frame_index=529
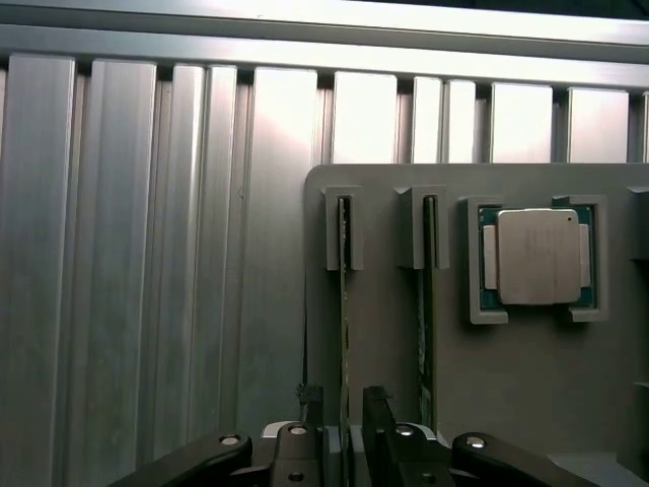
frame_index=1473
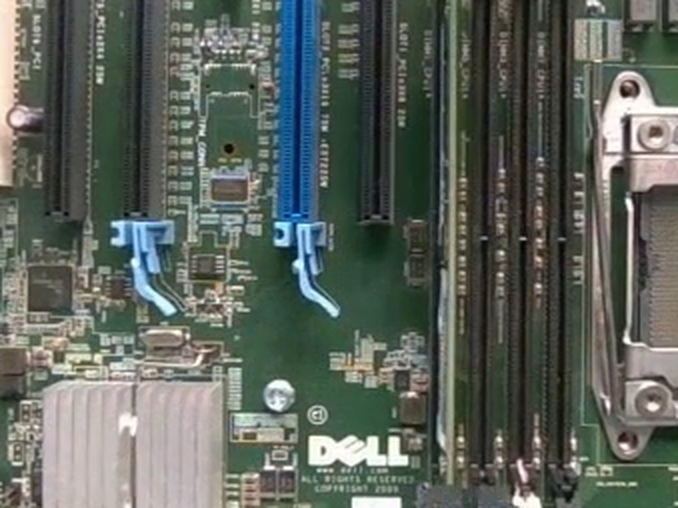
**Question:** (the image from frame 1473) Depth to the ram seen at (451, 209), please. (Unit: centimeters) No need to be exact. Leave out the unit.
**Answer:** 20

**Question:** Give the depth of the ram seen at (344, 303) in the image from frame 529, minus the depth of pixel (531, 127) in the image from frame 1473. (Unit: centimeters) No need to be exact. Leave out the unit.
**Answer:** -4

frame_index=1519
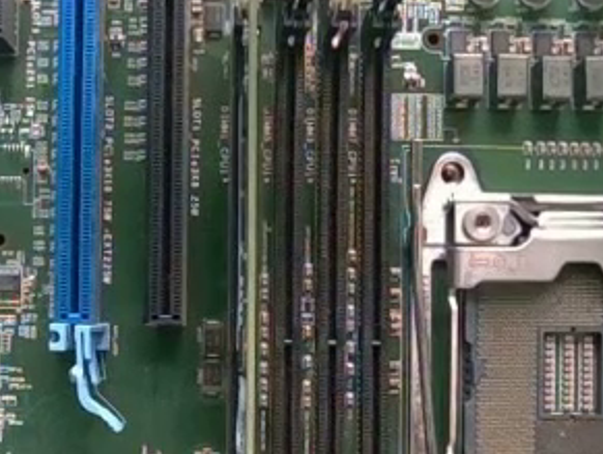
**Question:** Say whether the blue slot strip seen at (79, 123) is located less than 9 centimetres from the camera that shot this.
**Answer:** No

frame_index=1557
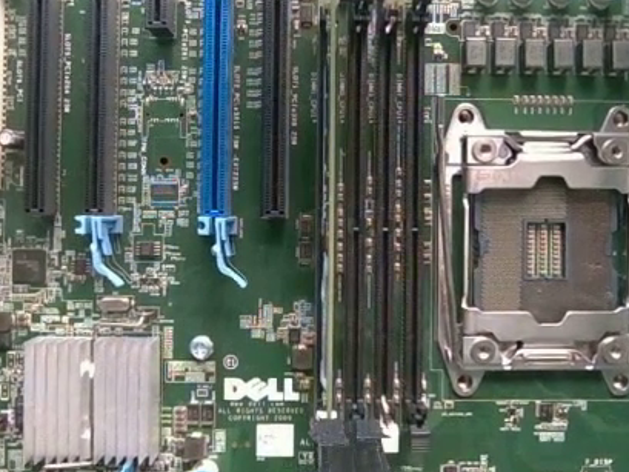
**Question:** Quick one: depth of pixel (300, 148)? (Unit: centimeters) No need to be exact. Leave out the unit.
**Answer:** 22

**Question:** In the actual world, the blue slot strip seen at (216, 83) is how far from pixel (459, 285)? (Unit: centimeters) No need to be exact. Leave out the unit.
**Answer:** 11

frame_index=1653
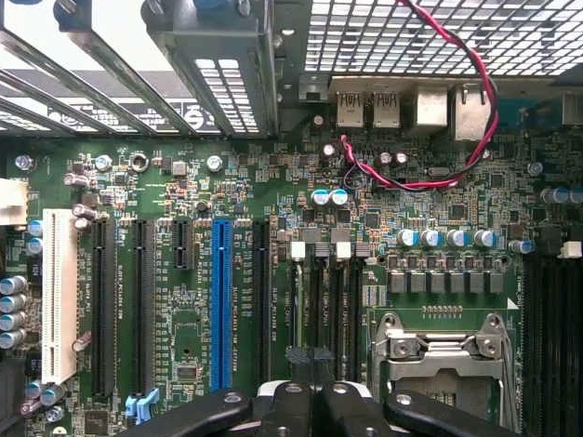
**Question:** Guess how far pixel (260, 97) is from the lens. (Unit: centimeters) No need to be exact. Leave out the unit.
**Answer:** 13

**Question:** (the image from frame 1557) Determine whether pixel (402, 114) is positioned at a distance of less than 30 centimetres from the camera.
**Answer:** Yes

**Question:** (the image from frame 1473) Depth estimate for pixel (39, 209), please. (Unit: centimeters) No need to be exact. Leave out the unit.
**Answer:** 22

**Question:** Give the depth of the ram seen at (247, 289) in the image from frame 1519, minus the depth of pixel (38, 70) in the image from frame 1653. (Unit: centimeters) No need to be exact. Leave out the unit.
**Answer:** 7

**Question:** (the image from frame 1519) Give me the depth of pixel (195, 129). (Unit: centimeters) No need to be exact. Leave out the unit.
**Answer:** 20

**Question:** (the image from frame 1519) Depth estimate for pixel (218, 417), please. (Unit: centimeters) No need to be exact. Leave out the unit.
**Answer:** 19

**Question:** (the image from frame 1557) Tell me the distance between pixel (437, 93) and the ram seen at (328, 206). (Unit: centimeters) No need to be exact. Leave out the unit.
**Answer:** 6

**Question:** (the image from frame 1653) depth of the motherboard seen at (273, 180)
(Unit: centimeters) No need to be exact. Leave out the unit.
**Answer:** 20

